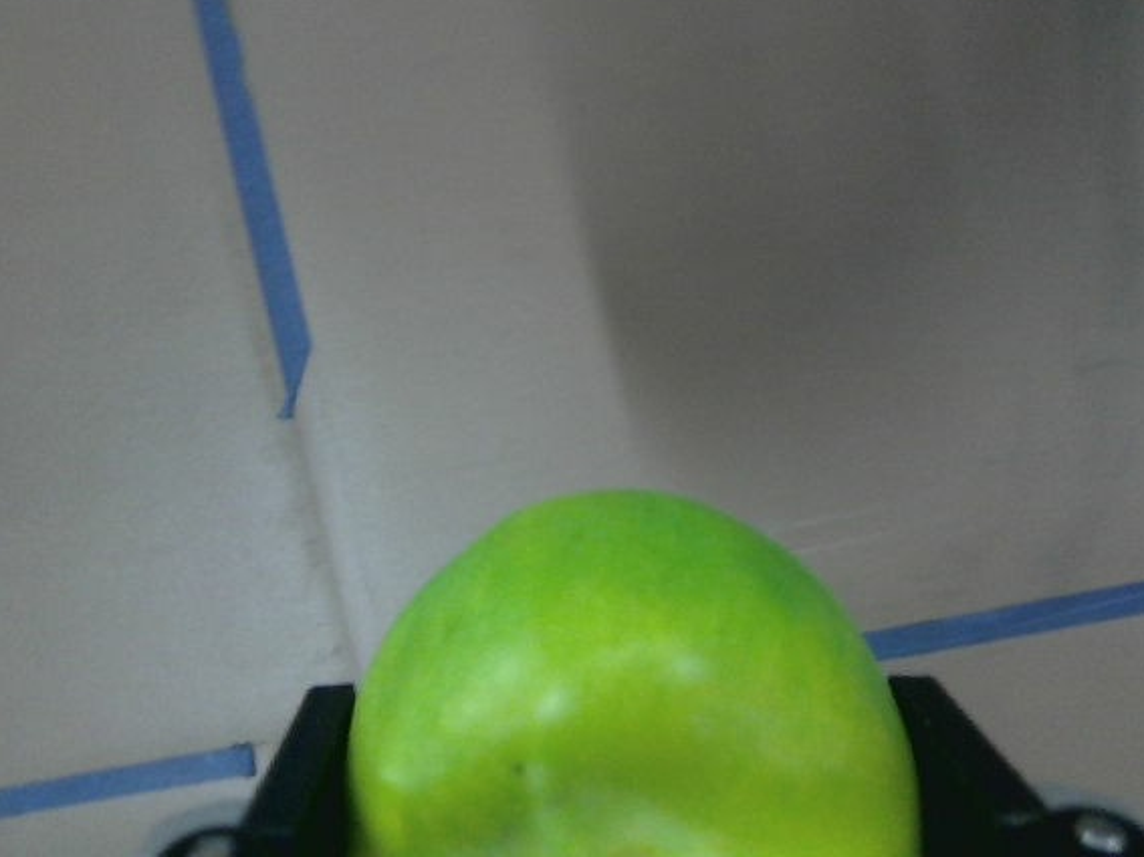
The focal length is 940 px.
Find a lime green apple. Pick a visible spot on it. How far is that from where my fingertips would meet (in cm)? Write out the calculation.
Where the fingertips would meet: pixel (615, 710), depth ~ 16.0 cm
Lime green apple: pixel (626, 676), depth ~ 13.9 cm
Ahead = object depth - fingertip depth = 13.9 - 16.0 = -2.1 cm
Right of the fingertips ~ 0.0 cm
Down from the fingertips ~ -1.3 cm
Total distance = sqrt(ahead**2 + right**2 + down**2) = sqrt((-2.1)**2 + 0.0**2 + (-1.3)**2) = 2.5 cm
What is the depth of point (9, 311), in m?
0.259
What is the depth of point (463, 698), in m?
0.140
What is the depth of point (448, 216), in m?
0.249
